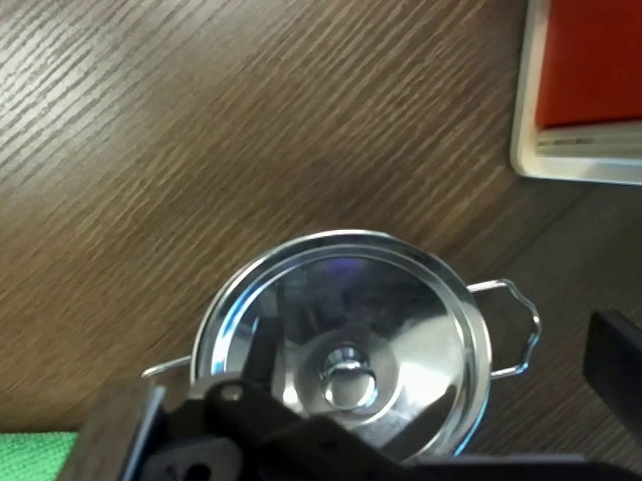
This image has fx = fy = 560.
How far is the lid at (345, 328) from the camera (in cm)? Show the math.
Real size: about 9.4 cm
Endpoints: (228, 282), (488, 385)
Size in pixels = sqrt((488 - 228)^2 + (385 - 282)^2) = 280 px
Distance from the camera = focal length * real size / size in pixels = 560 * 9.4 / 280 = 18.8 cm
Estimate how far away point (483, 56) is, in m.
0.204
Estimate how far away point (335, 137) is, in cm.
20.6
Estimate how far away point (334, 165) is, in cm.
20.9
